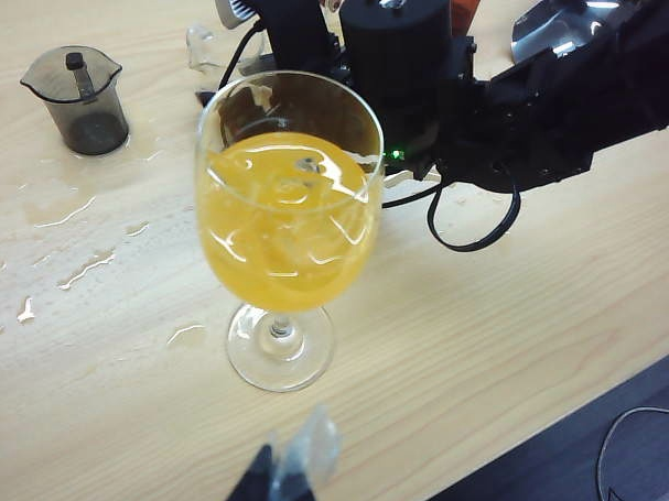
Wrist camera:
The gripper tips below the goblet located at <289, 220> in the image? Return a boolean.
true
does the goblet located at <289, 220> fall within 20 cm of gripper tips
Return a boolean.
true
